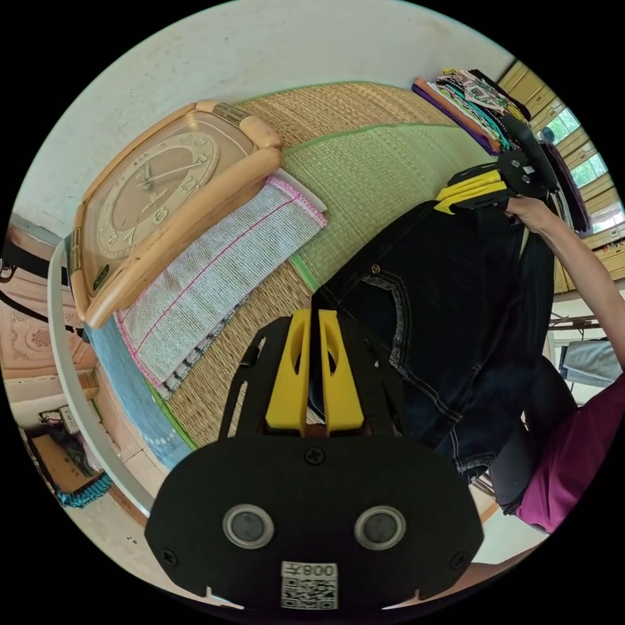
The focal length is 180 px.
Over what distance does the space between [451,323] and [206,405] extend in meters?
0.420

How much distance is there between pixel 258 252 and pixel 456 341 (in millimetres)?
347

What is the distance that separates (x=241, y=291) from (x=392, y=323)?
0.714ft

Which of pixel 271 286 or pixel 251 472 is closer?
pixel 251 472

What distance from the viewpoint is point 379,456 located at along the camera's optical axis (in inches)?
1.81

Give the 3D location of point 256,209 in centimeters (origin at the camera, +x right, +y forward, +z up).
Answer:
(-9.1, 24.3, 16.4)

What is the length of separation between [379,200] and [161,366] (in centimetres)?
46.5

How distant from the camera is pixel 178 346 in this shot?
0.220m

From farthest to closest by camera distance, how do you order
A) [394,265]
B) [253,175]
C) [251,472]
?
[394,265] > [253,175] > [251,472]

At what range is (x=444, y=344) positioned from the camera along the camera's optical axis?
0.851 feet

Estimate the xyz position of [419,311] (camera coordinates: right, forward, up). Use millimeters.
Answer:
(160, 259, 10)

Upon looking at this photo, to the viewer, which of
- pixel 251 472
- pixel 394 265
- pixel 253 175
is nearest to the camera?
pixel 251 472

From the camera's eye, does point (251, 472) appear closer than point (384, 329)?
Yes

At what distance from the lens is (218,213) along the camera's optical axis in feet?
0.709

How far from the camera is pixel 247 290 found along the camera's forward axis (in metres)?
0.239

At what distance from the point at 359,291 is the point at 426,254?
142 mm

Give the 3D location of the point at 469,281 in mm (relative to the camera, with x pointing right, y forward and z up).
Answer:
(283, 268, 68)

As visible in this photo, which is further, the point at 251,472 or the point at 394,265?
the point at 394,265

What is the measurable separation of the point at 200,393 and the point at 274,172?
1.270 feet

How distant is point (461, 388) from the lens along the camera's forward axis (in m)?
0.250

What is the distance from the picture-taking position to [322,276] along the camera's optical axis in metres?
0.270

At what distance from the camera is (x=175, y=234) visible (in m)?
0.169

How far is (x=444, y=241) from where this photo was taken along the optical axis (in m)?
0.269
